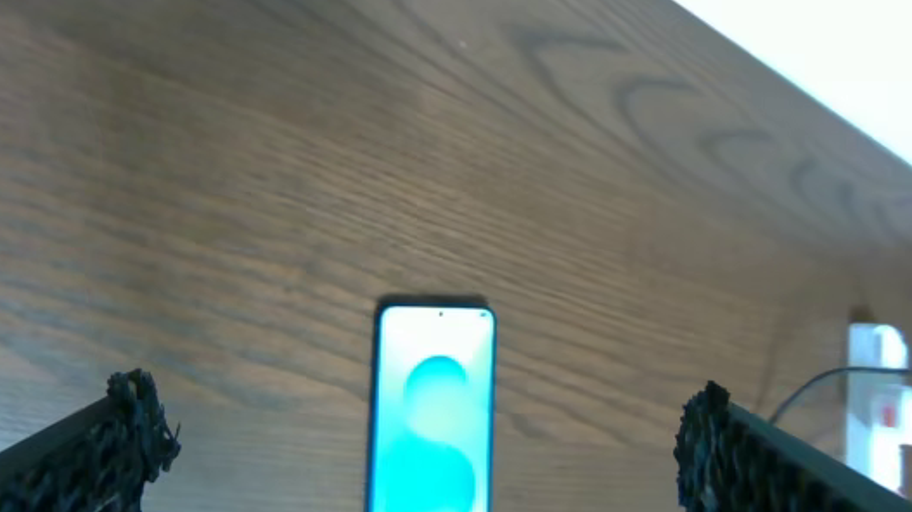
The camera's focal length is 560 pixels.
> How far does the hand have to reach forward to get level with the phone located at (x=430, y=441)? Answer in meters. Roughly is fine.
0.15m
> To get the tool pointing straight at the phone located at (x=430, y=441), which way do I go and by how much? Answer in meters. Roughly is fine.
0.00m right and 0.16m down
